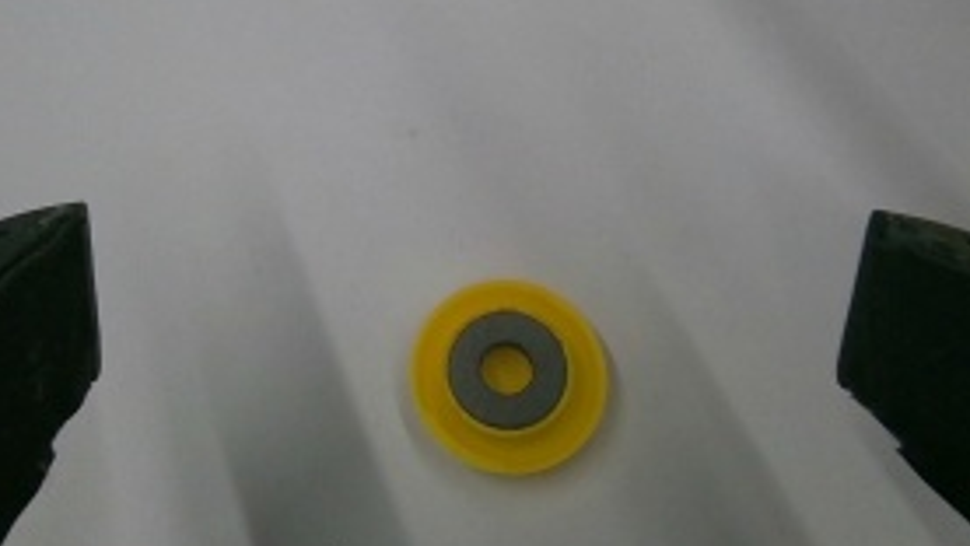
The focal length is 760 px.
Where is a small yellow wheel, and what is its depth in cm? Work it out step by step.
Position in the image: (509, 372)
Endpoints: (411, 378), (607, 378)
Size in pixels = 607 - 411 = 196 px
True size ≈ 3.0 cm
Distance = focal length × true size / size in pixels = 760 × 3.0 / 196 = 11.6 cm
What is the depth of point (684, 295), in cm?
12.6
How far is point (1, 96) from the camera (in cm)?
15.9
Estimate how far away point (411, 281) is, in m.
0.132
